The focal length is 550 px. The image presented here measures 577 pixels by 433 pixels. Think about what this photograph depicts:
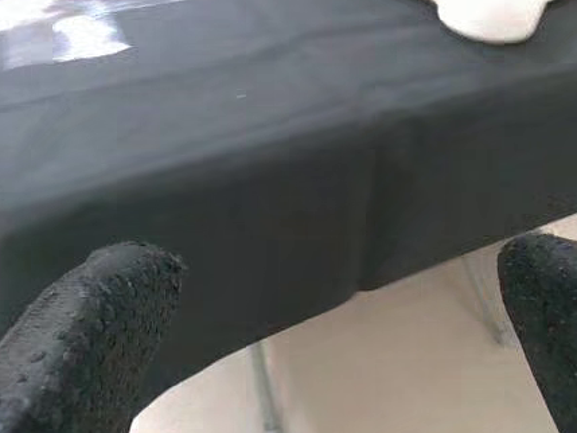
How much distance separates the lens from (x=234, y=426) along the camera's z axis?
87.7cm

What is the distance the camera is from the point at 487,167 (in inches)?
10.79

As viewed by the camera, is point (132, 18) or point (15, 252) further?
point (132, 18)

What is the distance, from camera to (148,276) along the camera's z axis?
0.090 m

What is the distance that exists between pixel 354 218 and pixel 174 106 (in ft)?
0.318

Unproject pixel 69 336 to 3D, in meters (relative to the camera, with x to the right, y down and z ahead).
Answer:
(-0.027, 0.015, 0.067)

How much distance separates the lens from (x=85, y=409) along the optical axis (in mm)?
67

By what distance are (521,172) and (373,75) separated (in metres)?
0.095

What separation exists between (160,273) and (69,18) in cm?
25.4

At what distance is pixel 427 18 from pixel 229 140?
148mm

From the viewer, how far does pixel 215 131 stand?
23.0cm

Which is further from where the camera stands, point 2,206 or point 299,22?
point 299,22

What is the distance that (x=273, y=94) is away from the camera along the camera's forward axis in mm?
250

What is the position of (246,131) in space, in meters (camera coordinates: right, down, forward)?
(-0.017, -0.036, 0.231)

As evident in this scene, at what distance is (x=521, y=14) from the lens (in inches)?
11.09

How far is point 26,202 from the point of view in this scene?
0.649 ft

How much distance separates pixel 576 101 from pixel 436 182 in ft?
0.270

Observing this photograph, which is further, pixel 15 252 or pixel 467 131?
pixel 467 131

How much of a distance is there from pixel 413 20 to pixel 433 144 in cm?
8.8

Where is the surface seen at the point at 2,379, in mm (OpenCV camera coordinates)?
(-31, 18, 60)

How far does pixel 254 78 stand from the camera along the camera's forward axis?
259 millimetres
